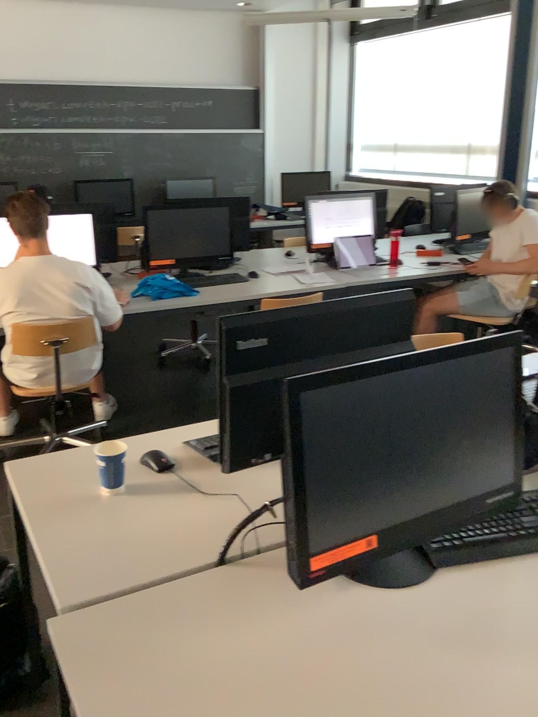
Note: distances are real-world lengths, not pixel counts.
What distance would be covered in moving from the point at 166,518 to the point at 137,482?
0.62ft

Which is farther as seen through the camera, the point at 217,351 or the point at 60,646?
the point at 217,351

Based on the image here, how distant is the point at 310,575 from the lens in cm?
128

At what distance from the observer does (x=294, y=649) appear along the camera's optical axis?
120 cm

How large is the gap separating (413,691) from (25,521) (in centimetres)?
93

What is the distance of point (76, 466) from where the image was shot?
1.83 meters

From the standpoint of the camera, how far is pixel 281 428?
1202 millimetres

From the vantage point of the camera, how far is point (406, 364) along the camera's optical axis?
1.30m

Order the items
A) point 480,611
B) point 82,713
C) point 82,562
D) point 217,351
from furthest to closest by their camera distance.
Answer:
point 217,351 → point 82,562 → point 480,611 → point 82,713

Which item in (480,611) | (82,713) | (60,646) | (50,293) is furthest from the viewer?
(50,293)

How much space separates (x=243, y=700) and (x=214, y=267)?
347 cm

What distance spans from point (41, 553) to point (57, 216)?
2804mm

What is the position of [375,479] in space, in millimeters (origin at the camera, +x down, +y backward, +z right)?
(230, -1315, 202)

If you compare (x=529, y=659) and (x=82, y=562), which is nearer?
(x=529, y=659)

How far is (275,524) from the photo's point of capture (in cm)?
158

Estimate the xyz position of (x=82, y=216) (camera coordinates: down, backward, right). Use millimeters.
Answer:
(-813, -3871, -1065)

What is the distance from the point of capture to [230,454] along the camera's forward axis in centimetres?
166

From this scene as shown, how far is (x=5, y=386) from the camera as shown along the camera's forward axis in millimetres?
3305

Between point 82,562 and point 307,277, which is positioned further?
point 307,277

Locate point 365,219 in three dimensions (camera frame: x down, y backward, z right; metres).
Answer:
(-0.98, -4.83, 0.68)

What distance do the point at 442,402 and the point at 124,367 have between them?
366 centimetres

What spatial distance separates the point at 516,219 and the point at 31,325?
9.91 feet

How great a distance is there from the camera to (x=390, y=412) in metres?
1.30
